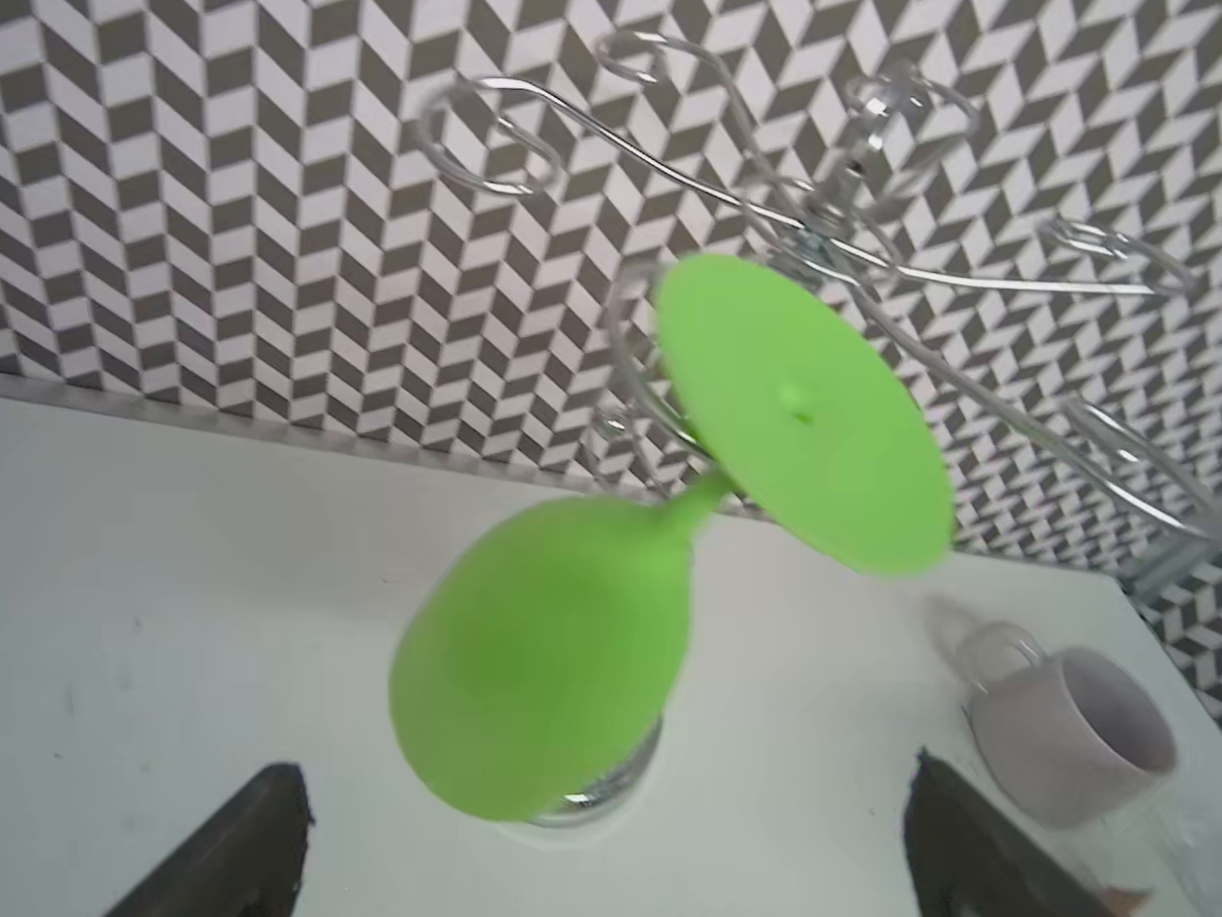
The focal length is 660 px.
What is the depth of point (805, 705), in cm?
49.4
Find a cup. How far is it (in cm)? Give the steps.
Position in the image: (1070, 725)
Edge pixels: (985, 760), (1121, 669)
Size in the image = √((1121 − 985)² + (760 − 669)²) = 164 px
Real size ≈ 11.9 cm
Depth = focal length × real size ÷ size in the image = 660 × 11.9 ÷ 164 = 47.9 cm
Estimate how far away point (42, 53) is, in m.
0.357
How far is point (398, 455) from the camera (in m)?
0.545
